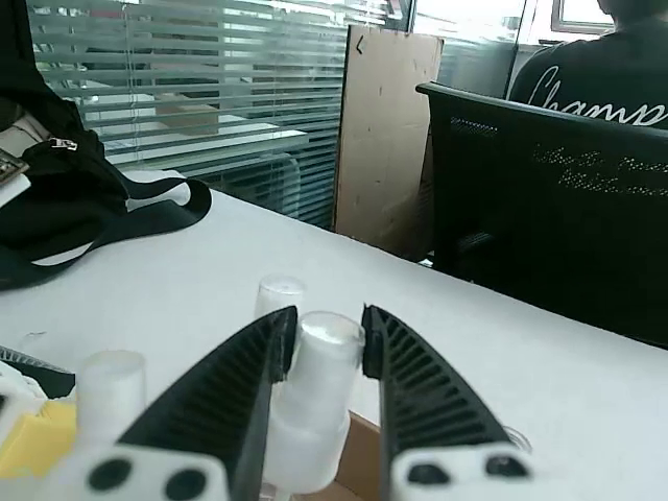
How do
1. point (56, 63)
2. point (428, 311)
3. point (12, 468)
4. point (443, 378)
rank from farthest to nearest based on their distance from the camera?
point (56, 63)
point (428, 311)
point (12, 468)
point (443, 378)

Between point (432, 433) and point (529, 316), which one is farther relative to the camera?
point (529, 316)

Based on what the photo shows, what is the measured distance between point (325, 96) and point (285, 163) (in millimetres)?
231

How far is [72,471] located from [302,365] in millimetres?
69

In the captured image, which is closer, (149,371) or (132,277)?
(149,371)

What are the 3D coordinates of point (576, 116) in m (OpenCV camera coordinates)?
(0.214, -0.124, 0.436)

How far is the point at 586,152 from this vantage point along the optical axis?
44.8 centimetres

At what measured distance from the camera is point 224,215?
0.621m

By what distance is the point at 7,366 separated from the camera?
176 mm

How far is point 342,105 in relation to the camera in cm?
109.7

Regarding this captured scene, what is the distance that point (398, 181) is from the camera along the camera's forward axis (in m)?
1.388

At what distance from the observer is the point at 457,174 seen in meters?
0.598

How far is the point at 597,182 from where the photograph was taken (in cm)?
46.5

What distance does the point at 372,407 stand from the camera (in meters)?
0.326

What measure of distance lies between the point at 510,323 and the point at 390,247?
1.049 meters

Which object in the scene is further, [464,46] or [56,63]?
[464,46]

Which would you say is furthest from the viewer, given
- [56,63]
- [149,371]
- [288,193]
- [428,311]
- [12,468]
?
[288,193]

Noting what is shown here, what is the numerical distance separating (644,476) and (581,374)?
0.099 metres

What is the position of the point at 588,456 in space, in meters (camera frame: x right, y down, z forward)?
(0.159, 0.134, 0.307)

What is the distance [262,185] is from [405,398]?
3.649 ft

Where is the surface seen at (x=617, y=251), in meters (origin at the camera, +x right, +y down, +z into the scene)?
(0.292, 0.000, 0.505)

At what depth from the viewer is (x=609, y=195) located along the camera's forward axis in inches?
18.41
